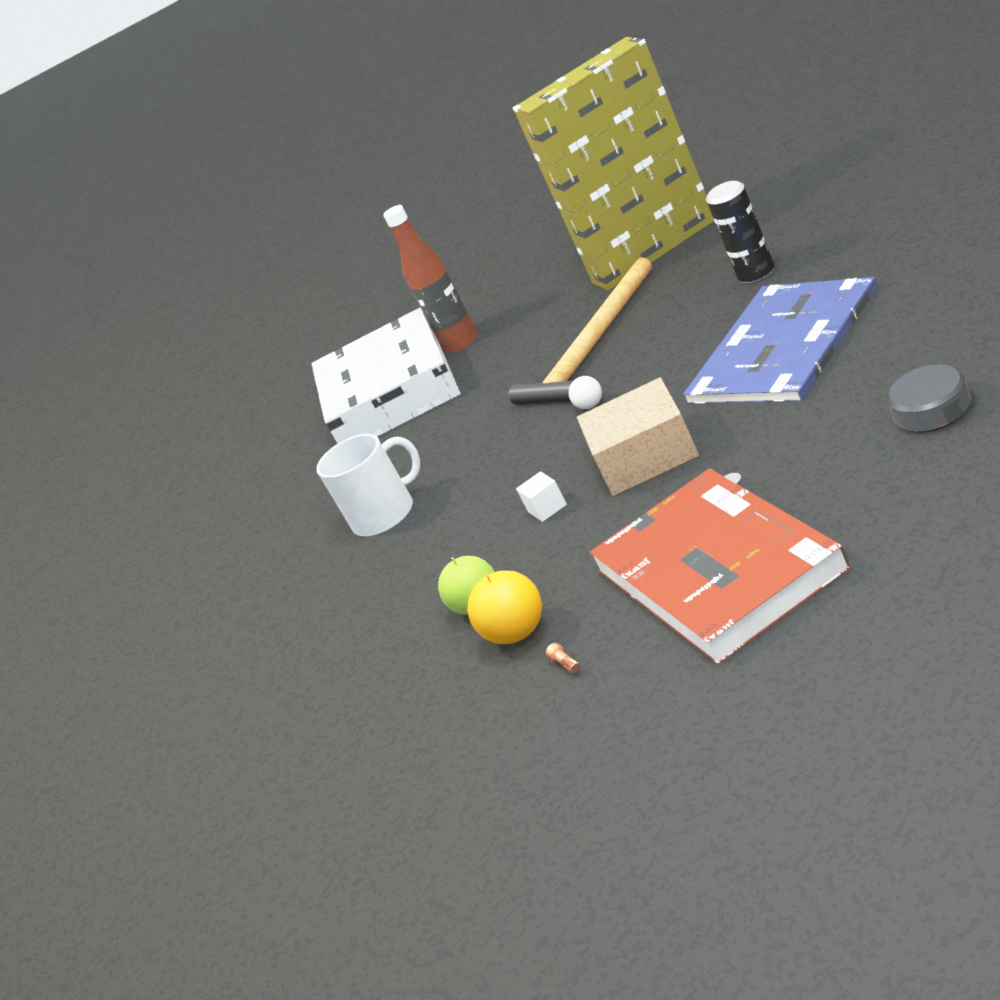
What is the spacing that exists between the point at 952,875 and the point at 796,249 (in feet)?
3.725

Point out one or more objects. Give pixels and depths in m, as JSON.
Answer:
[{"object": "bottle", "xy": [431, 286], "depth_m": 2.293}, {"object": "box", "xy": [384, 379], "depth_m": 2.235}]

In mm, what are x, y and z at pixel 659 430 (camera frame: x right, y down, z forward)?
(186, -81, 1808)

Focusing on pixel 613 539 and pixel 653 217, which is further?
pixel 653 217

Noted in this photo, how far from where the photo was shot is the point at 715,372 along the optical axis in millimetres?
1942

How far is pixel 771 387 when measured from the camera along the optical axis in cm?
185.7

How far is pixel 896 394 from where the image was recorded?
169.6cm

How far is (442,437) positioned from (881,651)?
0.861 m

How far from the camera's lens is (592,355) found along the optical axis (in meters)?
2.151

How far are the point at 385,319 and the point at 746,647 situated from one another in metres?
1.212

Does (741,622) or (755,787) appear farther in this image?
(741,622)

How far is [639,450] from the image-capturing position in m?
1.817

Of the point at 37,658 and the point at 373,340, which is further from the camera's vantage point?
the point at 373,340

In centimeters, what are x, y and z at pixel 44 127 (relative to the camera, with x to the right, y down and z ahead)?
(-148.0, -121.0, 504.9)

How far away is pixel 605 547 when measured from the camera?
1.711m

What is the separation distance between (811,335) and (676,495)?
1.073 feet

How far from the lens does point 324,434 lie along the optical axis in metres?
2.315

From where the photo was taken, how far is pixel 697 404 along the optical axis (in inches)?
75.90
